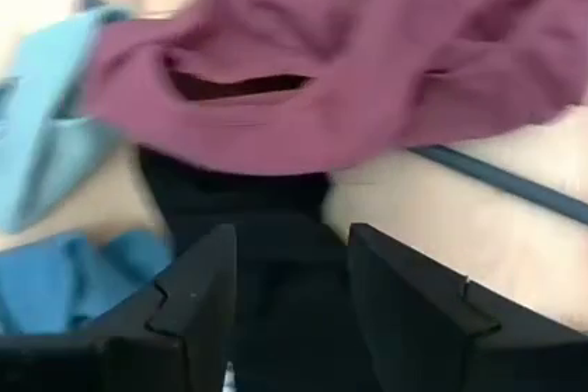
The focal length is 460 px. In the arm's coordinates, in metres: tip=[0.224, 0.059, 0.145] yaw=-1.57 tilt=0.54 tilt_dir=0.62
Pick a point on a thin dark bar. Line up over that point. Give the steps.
Thin dark bar: at (555, 196)
Where the gripper would land: (353, 216)
Offset right in the picture ~ 0.097 m
Offset up in the picture ~ 0.012 m
Picture right, in the arm's axes = (cos(yaw), sin(yaw)) = (cos(-1.57), sin(-1.57)) = (0.001, -1.000)
Picture up, in the arm's axes = (-sin(yaw), cos(yaw)) = (1.000, 0.001)
Move = offset right * picture right + offset up * picture up = 0.097 * (0.001, -1.000) + 0.012 * (1.000, 0.001) = (0.012, -0.097) m
New position = tip + move = (0.224, 0.059) + (0.012, -0.097) = (0.236, -0.038) m
Distance to move = sqrt(0.012**2 + (-0.097)**2) = 0.098 m
Lined up to begin with (within 0.02 m)? 0.098 >= 0.02, so no
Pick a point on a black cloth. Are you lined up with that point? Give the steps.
Black cloth: at (278, 225)
Where the gripper would land: (353, 216)
Offset right in the picture ~ -0.028 m
Offset up in the picture ~ -0.003 m
Picture right, in the arm's axes = (cos(yaw), sin(yaw)) = (cos(-1.57), sin(-1.57)) = (0.001, -1.000)
Picture up, in the arm's axes = (-sin(yaw), cos(yaw)) = (1.000, 0.001)
Move = offset right * picture right + offset up * picture up = -0.028 * (0.001, -1.000) + (-0.003) * (1.000, 0.001) = (-0.003, 0.028) m
New position = tip + move = (0.224, 0.059) + (-0.003, 0.028) = (0.221, 0.087) m
Distance to move = sqrt((-0.003)**2 + 0.028**2) = 0.028 m
Lined up (within 0.02 m)? 0.028 >= 0.02, so no
